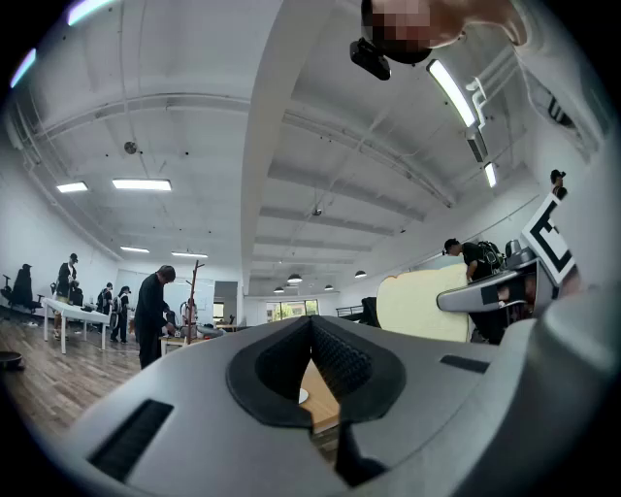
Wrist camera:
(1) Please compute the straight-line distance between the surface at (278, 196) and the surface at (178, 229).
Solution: 3.7 metres
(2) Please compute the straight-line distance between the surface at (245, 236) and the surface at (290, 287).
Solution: 5.2 metres
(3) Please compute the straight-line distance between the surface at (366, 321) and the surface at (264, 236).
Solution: 4.5 metres
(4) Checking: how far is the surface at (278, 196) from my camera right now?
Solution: 3.5 metres
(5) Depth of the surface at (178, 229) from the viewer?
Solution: 3.9 metres
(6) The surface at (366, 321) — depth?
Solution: 1.4 metres
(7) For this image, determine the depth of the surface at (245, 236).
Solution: 2.0 metres
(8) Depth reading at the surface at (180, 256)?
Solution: 4.4 metres
